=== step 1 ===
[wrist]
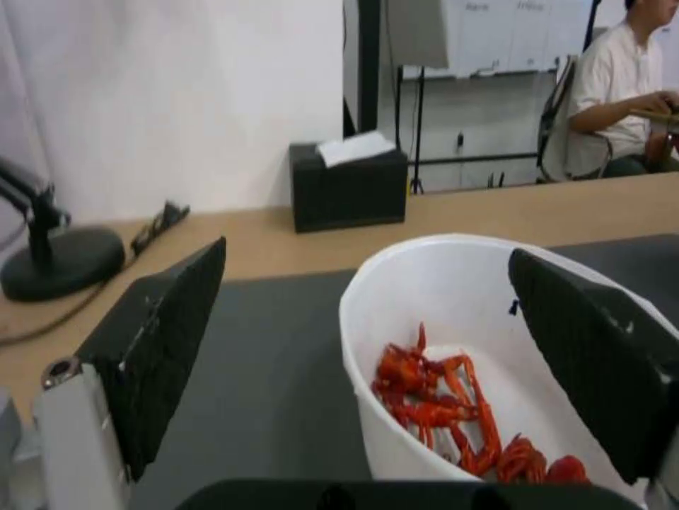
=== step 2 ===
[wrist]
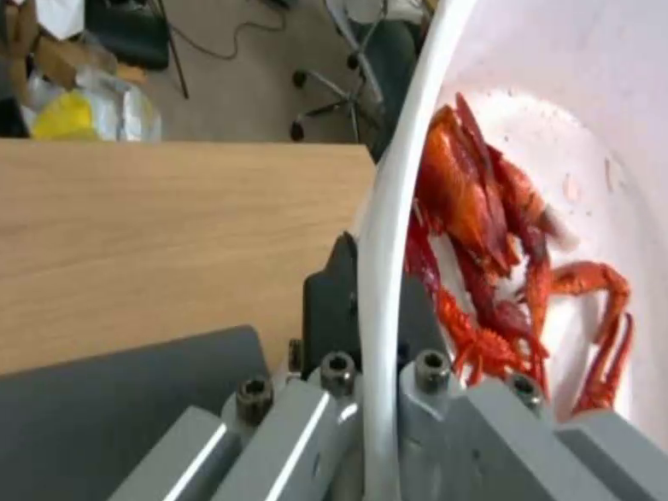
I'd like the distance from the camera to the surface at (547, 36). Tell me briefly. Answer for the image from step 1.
Maybe 286.4 cm.

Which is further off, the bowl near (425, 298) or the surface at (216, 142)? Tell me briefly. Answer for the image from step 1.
The surface at (216, 142), I'd say.

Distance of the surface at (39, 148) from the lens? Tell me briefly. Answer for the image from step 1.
It's roughly 60.5 cm from the lens.

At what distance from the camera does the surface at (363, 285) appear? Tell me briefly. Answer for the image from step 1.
Close to 30.1 cm.

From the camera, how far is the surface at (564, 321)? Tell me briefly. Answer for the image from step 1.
Approximately 9.4 cm.

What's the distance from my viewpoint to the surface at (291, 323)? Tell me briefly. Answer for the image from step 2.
Roughly 55.4 cm from the viewpoint.

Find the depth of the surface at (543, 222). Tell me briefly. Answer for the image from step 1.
About 62.8 cm from the camera.

